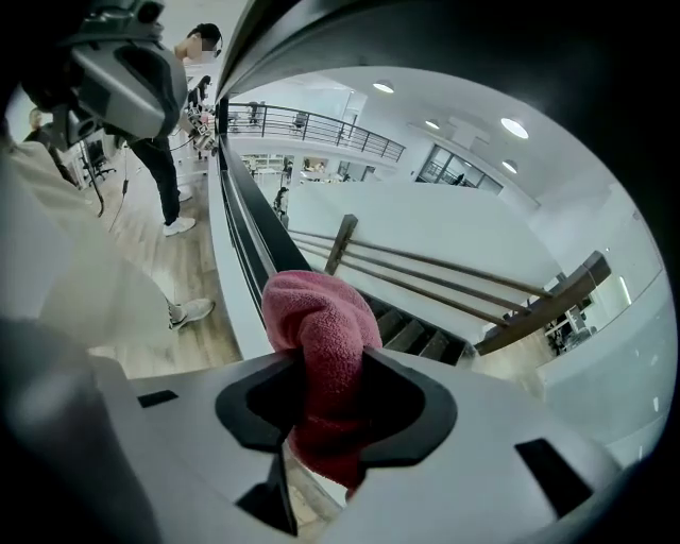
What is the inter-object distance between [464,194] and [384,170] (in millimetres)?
8447

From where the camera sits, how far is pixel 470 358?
1108mm

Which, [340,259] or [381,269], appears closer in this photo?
[381,269]

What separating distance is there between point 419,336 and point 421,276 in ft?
2.060

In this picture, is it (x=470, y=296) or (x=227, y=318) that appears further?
(x=470, y=296)

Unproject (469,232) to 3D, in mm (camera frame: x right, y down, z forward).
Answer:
(1147, -328, 1152)

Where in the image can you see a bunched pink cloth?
(318, 350)

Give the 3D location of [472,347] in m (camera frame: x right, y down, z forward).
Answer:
(1.290, 0.742, 1.182)

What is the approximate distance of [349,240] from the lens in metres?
2.389

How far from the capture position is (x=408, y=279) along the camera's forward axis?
1.745 m

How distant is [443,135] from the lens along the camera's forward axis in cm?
478.1

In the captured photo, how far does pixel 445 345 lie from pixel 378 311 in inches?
33.69

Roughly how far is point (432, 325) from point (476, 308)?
489 mm

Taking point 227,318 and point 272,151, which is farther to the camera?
point 272,151

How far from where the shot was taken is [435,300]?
59.64 inches

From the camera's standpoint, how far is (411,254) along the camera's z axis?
163.6 centimetres

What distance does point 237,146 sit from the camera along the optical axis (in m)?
3.483

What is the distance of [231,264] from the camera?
0.976 m
